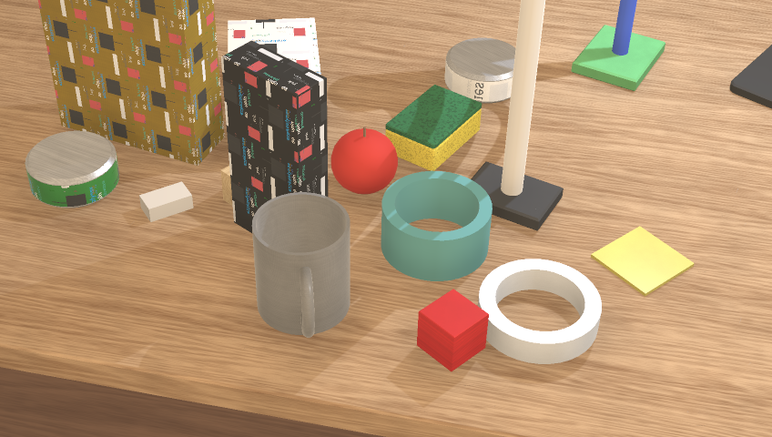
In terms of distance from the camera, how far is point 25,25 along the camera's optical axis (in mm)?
1377

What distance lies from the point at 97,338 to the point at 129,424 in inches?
36.32

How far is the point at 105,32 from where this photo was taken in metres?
1.12

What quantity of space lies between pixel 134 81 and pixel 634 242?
19.68 inches

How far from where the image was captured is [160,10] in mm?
1075

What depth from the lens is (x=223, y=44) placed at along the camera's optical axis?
1.35 meters

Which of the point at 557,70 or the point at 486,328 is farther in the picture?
the point at 557,70

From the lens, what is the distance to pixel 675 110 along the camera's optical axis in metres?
1.27

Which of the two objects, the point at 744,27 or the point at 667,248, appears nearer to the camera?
the point at 667,248

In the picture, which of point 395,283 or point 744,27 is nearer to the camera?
point 395,283

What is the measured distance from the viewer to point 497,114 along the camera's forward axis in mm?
1258

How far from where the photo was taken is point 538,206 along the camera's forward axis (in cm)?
111.7

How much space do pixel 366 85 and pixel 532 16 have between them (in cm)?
32.7

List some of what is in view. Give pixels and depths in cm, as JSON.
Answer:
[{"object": "can", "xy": [72, 169], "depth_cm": 111.1}]

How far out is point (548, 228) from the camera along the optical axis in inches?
43.93

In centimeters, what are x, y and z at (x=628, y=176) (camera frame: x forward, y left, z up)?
(118.0, -24.2, 4.2)

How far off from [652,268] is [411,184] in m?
0.23

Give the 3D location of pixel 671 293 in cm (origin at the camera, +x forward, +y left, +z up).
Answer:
(105.0, -25.3, -6.7)
